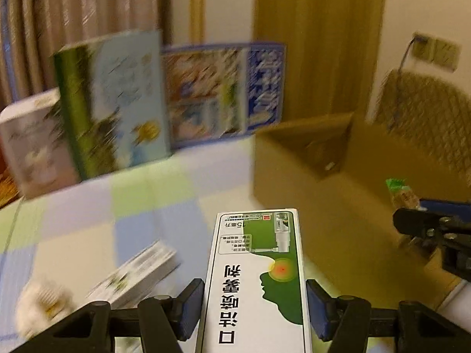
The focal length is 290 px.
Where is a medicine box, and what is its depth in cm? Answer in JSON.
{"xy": [257, 279], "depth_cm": 14.7}
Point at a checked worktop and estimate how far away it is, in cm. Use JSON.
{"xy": [81, 217], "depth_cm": 43.6}
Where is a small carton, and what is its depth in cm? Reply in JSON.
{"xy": [135, 274], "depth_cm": 32.7}
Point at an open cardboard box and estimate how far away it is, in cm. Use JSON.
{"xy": [301, 171], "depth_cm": 33.0}
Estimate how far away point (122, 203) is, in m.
0.470
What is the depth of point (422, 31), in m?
0.662
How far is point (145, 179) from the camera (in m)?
0.527
